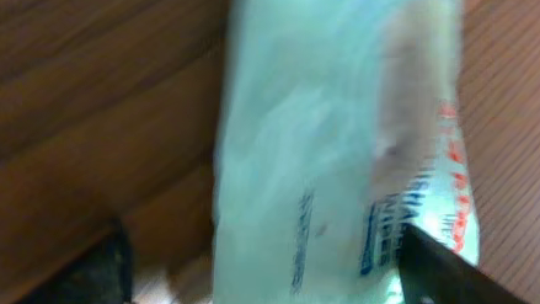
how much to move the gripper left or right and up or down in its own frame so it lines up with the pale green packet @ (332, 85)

right 0.018 m / up 0.040 m

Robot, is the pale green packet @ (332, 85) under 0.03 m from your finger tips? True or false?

false

